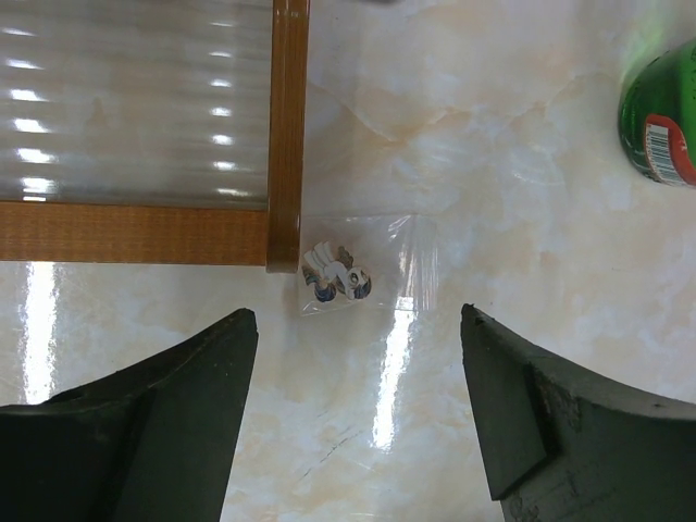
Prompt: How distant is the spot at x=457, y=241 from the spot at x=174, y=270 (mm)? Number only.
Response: 120

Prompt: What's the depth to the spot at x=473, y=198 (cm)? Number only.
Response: 18.6

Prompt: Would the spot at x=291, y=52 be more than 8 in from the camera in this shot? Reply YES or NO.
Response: NO

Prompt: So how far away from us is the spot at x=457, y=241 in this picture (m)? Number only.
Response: 0.188

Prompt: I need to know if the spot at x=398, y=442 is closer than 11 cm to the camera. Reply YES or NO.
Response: NO

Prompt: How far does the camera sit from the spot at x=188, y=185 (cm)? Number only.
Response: 16.4

